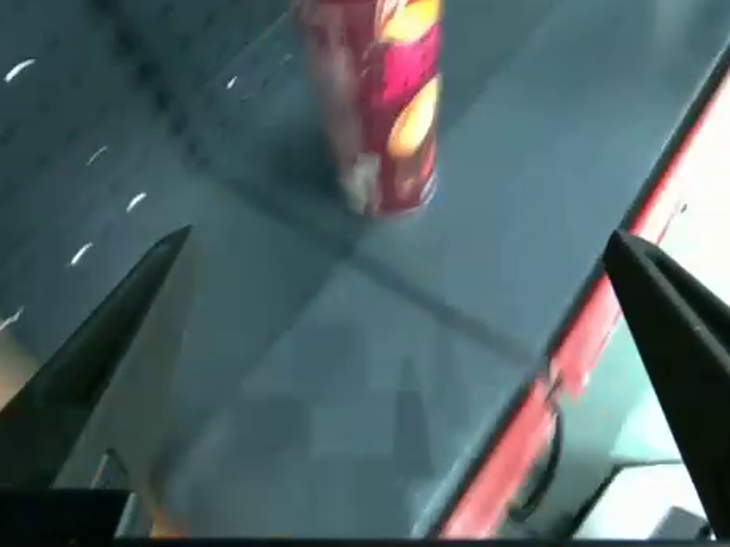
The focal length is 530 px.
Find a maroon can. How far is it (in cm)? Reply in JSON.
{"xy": [371, 13], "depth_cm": 22.1}
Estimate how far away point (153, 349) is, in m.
0.097
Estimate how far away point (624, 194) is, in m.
0.346
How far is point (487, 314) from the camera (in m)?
0.319
